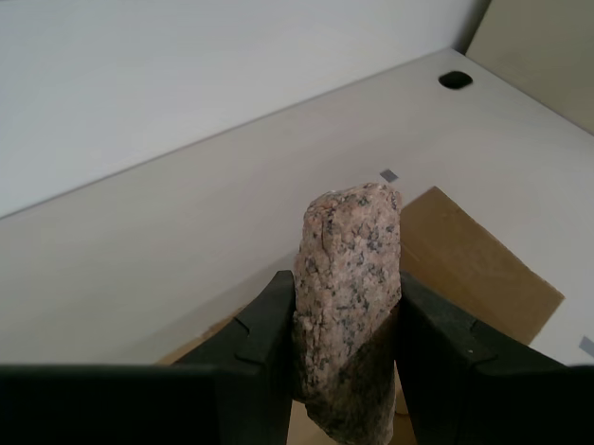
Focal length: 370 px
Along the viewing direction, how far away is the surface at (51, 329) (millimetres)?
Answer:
Close to 407 mm.
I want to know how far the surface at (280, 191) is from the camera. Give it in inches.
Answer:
It's 21.7 in away.
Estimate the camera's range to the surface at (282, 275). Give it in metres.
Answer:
Depth: 0.101 m.
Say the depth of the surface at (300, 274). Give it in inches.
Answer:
3.3 in from the camera.
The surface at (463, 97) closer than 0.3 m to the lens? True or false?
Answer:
False
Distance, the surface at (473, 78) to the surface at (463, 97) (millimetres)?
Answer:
Around 82 mm, point to point.
